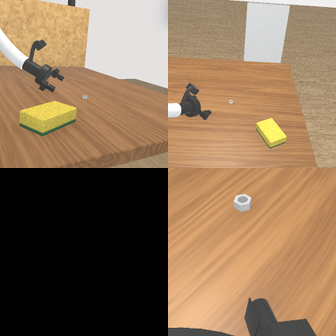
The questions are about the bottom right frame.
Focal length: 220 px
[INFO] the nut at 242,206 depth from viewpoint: 20.6 cm
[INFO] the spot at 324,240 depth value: 19.0 cm
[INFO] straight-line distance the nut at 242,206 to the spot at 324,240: 8.4 cm
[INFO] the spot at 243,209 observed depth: 21.0 cm
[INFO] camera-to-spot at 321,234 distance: 19.5 cm
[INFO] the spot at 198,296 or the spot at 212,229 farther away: The spot at 212,229
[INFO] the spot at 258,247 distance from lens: 18.5 cm
